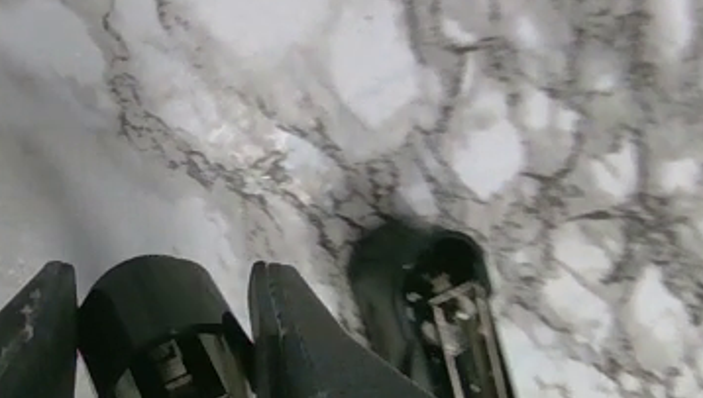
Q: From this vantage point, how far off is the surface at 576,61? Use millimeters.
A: 240 mm
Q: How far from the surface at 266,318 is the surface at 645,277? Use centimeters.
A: 18.0 cm
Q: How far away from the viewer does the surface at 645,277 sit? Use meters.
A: 0.277 m
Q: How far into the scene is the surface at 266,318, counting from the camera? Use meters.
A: 0.128 m
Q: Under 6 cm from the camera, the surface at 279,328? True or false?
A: false
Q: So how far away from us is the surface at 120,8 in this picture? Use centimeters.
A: 18.0 cm
